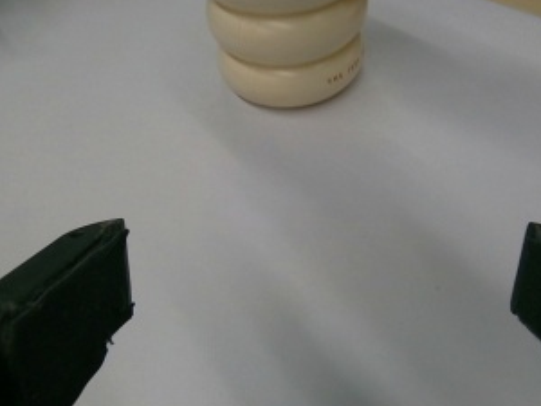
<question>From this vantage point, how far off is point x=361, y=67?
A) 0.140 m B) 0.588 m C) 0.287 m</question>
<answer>C) 0.287 m</answer>
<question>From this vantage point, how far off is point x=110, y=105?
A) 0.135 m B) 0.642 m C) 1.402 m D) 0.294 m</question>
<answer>D) 0.294 m</answer>
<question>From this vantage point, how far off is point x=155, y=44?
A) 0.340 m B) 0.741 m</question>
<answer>A) 0.340 m</answer>
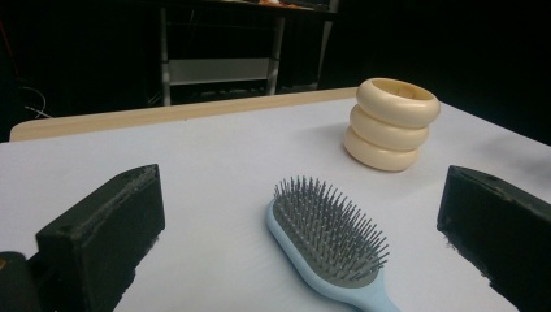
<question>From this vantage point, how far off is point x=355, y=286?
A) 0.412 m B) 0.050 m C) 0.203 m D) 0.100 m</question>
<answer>C) 0.203 m</answer>
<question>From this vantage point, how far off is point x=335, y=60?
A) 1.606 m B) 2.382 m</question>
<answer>A) 1.606 m</answer>
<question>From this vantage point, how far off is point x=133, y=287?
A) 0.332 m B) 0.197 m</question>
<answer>B) 0.197 m</answer>
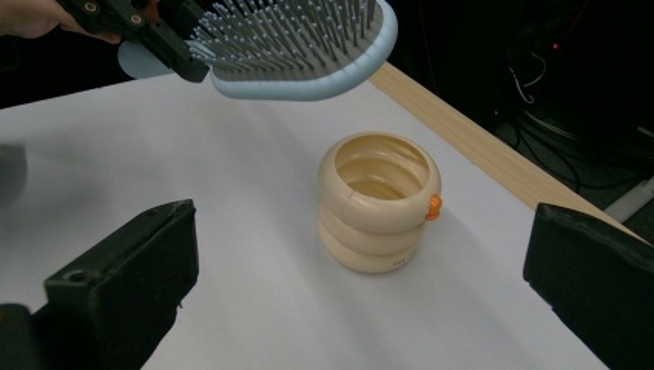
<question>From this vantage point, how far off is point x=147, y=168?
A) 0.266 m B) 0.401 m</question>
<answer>B) 0.401 m</answer>
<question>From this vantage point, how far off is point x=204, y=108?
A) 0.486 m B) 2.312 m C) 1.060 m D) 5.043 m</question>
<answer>A) 0.486 m</answer>
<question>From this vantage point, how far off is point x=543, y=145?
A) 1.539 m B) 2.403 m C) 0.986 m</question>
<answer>A) 1.539 m</answer>
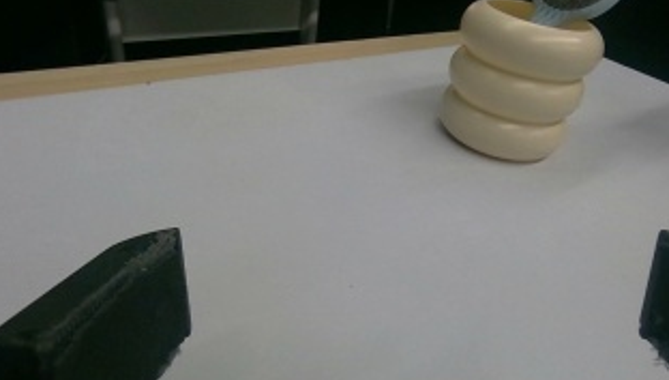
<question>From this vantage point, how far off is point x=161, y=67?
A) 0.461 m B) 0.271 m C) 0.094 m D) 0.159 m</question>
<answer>A) 0.461 m</answer>
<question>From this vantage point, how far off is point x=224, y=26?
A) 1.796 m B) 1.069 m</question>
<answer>A) 1.796 m</answer>
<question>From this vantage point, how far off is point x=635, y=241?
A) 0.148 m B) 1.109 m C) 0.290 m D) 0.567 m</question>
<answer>C) 0.290 m</answer>
